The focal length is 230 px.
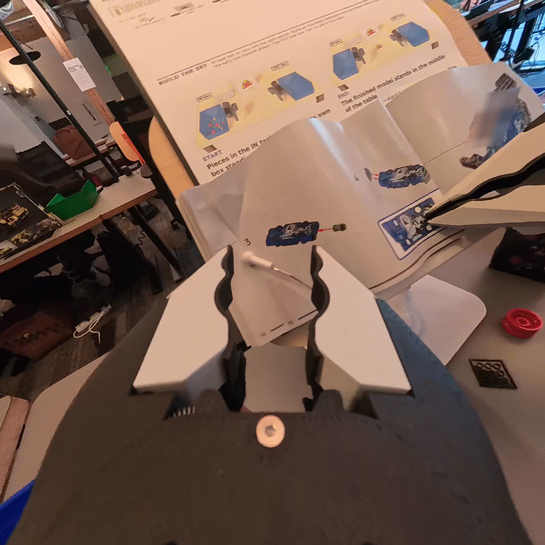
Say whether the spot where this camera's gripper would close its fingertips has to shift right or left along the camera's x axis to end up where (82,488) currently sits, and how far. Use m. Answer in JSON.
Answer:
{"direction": "left", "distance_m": 0.035}

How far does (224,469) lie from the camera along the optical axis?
0.044 m

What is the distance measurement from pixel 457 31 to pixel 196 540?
0.394 metres

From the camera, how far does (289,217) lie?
16.8 cm

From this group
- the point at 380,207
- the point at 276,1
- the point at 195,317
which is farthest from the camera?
the point at 276,1

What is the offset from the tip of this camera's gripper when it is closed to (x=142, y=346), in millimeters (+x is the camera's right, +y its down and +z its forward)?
(-41, 39, -79)

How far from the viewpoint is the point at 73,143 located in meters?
2.882

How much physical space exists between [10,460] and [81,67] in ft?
21.170

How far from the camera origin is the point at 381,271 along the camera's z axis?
0.155 m

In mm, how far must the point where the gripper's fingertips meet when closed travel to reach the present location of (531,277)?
401

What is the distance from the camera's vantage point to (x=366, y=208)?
6.18 inches

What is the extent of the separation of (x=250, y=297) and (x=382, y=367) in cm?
11.6

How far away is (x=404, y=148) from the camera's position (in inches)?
6.94

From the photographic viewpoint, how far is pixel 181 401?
0.206ft

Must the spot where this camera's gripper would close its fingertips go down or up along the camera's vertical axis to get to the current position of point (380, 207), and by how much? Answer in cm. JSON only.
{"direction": "up", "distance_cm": 3.0}

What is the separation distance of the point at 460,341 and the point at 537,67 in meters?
4.173

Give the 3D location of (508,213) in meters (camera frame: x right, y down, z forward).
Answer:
(0.141, -0.035, 0.136)

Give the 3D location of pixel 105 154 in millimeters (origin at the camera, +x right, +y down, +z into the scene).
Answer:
(-2244, -1588, 3071)

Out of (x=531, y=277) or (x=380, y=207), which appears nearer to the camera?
(x=380, y=207)

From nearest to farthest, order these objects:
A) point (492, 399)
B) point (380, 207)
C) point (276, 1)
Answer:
point (380, 207)
point (276, 1)
point (492, 399)

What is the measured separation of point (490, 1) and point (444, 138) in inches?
117.34

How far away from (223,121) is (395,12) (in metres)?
0.205

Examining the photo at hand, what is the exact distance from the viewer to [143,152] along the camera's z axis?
0.957 m

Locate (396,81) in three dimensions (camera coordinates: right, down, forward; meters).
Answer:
(0.113, -0.175, 0.209)

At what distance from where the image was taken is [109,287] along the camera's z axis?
201.2 centimetres

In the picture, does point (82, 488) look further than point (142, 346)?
No
